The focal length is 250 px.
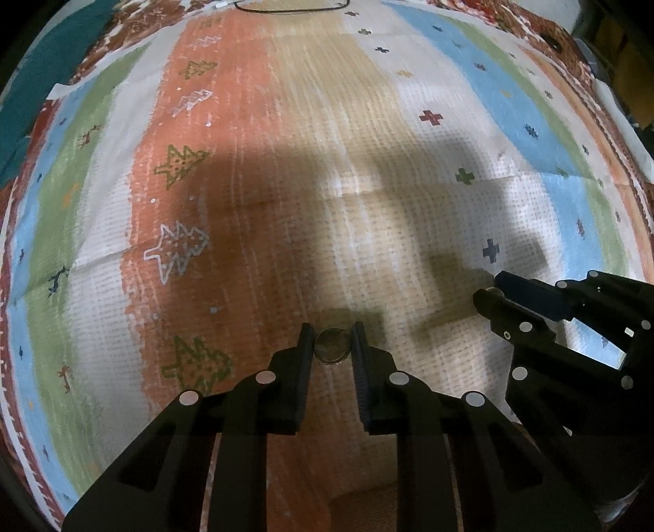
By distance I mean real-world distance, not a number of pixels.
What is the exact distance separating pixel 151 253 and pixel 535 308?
0.726 ft

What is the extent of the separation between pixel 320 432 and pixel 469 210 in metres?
0.16

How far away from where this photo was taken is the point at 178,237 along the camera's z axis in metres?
0.12

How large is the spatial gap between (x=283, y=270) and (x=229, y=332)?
4.3 cm

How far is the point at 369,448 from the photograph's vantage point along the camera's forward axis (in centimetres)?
11.0

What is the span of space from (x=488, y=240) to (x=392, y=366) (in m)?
0.11

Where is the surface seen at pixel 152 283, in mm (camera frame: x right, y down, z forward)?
(-103, 8, 118)

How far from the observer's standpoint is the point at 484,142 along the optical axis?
0.522ft

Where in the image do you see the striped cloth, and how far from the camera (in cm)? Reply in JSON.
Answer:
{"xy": [319, 172], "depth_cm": 14.2}

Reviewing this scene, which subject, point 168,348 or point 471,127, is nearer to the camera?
point 168,348

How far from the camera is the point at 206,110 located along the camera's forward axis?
0.15 metres

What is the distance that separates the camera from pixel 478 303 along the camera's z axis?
12.8 centimetres

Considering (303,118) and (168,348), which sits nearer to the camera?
(168,348)

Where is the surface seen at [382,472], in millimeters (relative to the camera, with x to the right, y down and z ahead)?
(29, 115, 107)

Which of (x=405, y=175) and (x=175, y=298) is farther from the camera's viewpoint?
(x=405, y=175)

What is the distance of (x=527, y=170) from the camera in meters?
0.16

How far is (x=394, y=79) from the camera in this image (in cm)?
16.9

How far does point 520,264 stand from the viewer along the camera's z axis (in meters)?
0.14

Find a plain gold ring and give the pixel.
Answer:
(332, 346)
